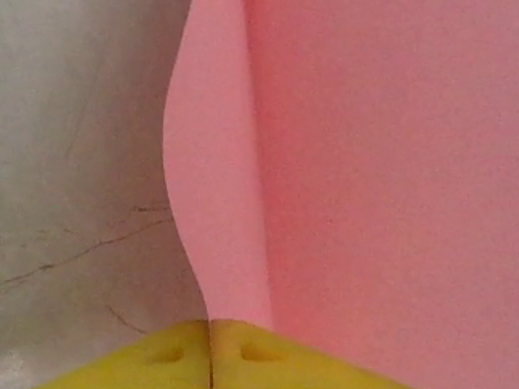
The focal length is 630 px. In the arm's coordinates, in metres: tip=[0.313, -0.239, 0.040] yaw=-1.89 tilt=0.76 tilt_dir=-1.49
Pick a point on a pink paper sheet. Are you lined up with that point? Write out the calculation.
Pink paper sheet: at (447, 108)
Where the gripper would land if it went straight down: (133, 307)
Error right in the image ≈ 0.056 m
Error up in the image ≈ 0.031 m
Image right, in the arm's axes = (cos(yaw), sin(yaw)) = (cos(-1.89), sin(-1.89)) = (-0.314, -0.949)
Image up, in the arm's axes = (-sin(yaw), cos(yaw)) = (0.949, -0.314)
Move = error right × image right + error up × image up = 0.056 × (-0.314, -0.949) + 0.031 × (0.949, -0.314) = (0.012, -0.063) m
Goal = tip + move = (0.313, -0.239) + (0.012, -0.063) = (0.325, -0.302) m
Distance to move = √(0.012² + (-0.063)²) = 0.064 m
Lined up (within 0.02 m)? 0.064 ≥ 0.02, so no
